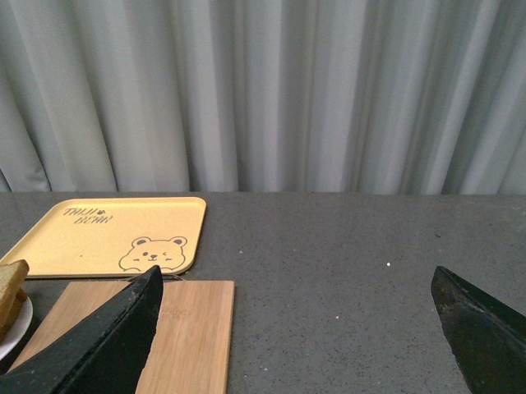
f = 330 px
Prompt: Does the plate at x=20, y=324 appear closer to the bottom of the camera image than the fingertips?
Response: Yes.

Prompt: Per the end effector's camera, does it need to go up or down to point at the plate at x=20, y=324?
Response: Down.

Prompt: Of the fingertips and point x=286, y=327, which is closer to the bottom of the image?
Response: Point x=286, y=327.

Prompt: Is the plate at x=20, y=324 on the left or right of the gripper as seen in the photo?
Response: Left.

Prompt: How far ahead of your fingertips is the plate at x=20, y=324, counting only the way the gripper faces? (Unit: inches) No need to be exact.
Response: 8 inches.

